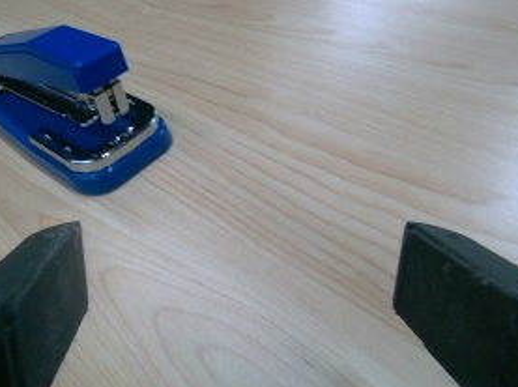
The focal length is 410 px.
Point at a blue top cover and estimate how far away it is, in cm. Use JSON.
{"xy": [62, 58], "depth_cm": 16.0}
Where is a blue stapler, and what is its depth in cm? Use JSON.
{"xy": [36, 75], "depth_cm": 18.3}
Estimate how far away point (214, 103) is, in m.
0.23
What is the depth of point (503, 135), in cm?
19.1
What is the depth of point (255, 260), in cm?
15.7
